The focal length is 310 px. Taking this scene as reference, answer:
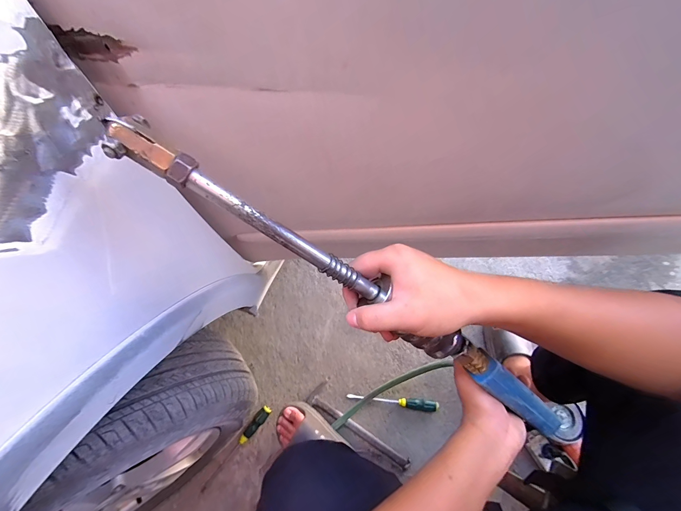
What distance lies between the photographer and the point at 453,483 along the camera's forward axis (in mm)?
318

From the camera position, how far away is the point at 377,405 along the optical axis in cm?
85.3

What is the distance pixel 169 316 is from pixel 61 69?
267mm

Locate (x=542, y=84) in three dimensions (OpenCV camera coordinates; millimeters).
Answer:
(352, -298, 533)

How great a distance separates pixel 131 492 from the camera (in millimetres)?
580

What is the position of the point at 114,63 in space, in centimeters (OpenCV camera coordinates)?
(-18.3, -15.6, 24.7)

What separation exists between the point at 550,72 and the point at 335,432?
0.890 metres

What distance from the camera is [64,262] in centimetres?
26.7

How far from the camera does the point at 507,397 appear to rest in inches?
13.86

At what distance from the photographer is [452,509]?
30.8 centimetres

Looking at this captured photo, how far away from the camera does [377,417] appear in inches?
33.12

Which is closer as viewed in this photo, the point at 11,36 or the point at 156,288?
the point at 11,36

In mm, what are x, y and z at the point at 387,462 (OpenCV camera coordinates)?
(123, 538, 794)

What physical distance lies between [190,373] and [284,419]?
38.5 centimetres

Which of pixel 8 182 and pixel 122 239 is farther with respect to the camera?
pixel 122 239

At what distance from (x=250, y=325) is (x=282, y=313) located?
0.103 meters

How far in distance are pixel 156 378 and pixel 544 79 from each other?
783 mm

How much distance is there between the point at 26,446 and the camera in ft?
0.874

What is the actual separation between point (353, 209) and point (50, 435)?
83.5 centimetres

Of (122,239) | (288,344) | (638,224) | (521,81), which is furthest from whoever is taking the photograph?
(288,344)

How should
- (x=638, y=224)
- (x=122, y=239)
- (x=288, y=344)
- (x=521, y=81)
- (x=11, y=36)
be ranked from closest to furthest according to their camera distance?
(x=11, y=36) → (x=122, y=239) → (x=638, y=224) → (x=521, y=81) → (x=288, y=344)

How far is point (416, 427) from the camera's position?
826mm

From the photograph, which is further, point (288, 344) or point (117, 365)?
point (288, 344)
